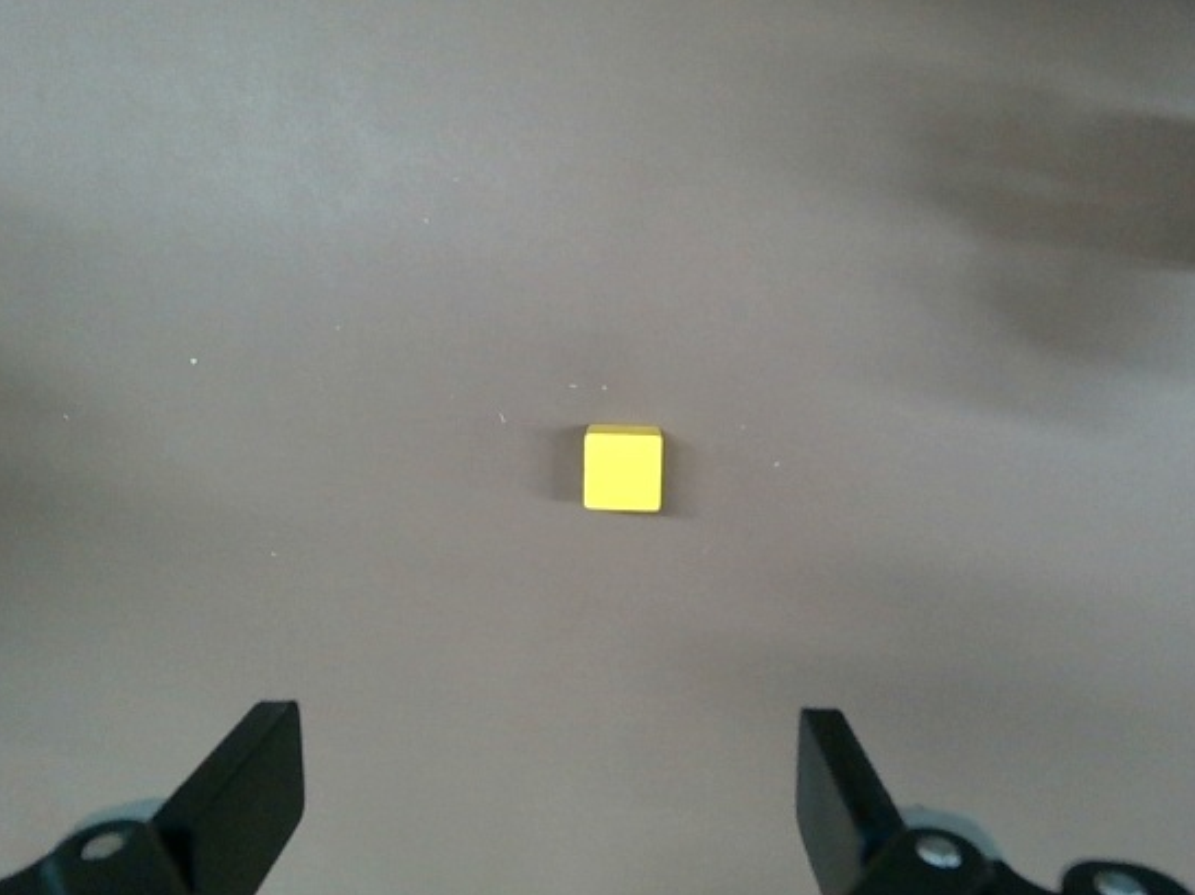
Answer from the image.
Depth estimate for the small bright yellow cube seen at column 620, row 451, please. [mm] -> Estimated at 539 millimeters.
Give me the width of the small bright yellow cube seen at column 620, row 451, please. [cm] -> About 4.9 centimeters across.
